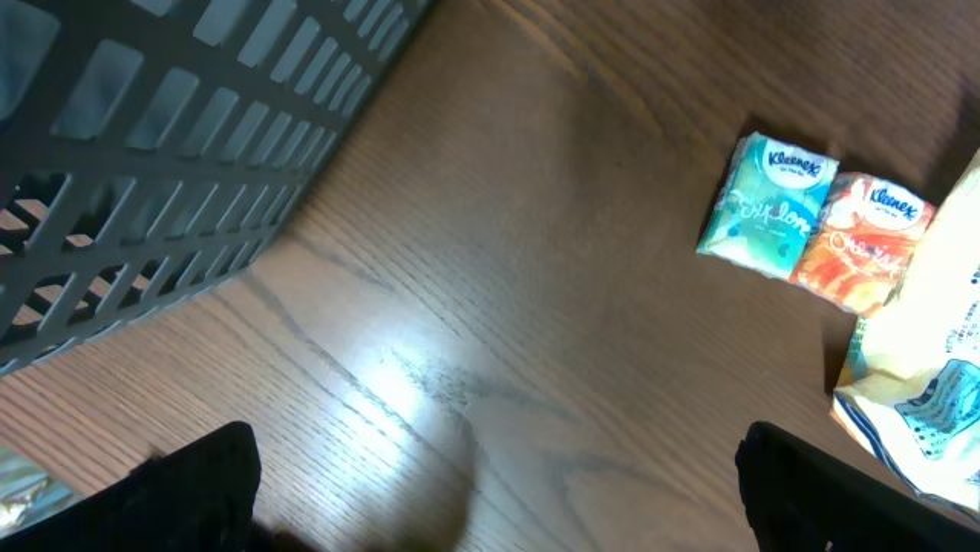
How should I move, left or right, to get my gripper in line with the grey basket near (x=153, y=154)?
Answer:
left
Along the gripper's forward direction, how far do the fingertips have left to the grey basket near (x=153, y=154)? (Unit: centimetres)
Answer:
roughly 9 cm
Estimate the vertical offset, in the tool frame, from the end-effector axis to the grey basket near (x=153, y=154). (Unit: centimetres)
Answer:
4 cm up
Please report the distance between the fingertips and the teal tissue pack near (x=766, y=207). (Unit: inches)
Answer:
roughly 10 in
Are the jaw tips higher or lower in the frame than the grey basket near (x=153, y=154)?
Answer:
lower
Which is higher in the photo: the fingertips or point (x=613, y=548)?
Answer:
the fingertips
